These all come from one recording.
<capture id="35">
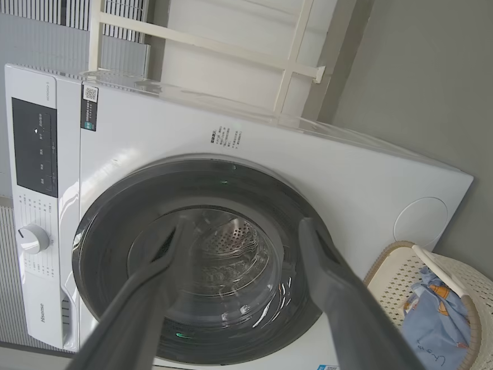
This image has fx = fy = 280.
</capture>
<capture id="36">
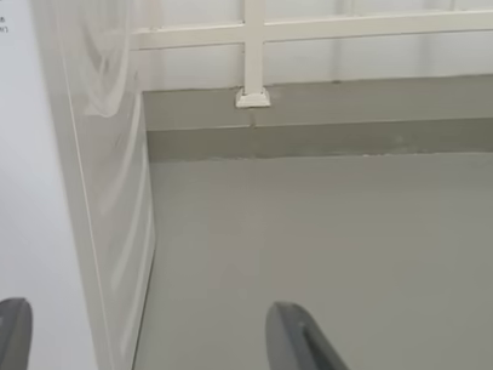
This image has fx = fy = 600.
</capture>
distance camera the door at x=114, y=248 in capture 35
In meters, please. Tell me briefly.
About 0.464m.
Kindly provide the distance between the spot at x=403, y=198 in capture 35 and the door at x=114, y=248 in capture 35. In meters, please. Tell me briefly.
Roughly 0.509m.
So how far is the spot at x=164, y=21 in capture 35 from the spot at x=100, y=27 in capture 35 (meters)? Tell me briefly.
0.256m
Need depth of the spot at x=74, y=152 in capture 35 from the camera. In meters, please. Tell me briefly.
Roughly 0.418m.
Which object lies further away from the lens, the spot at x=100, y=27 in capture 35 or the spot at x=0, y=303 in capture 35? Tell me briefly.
The spot at x=0, y=303 in capture 35 lies farther out.
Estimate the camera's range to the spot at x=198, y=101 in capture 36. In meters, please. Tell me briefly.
1.262m, roughly.
